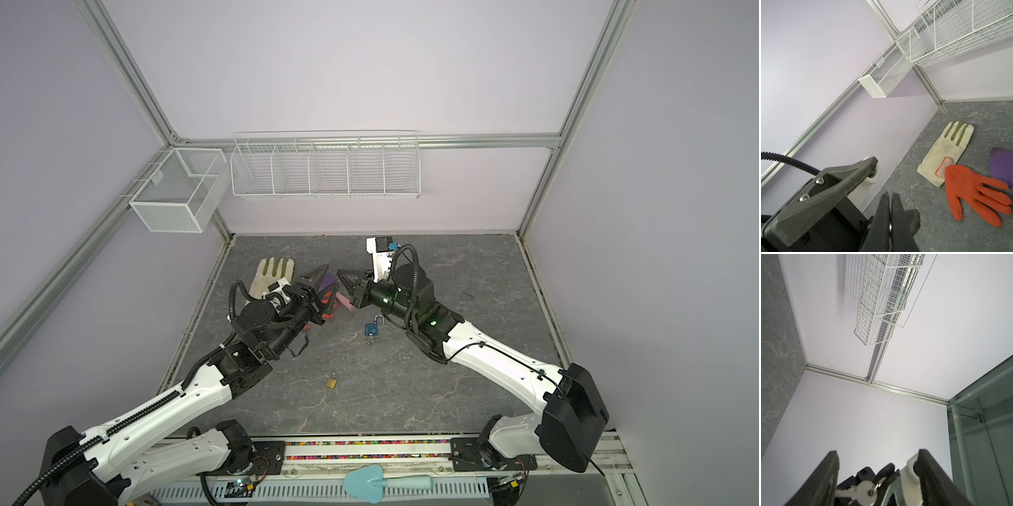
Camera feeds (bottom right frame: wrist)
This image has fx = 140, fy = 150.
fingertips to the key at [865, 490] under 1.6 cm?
no

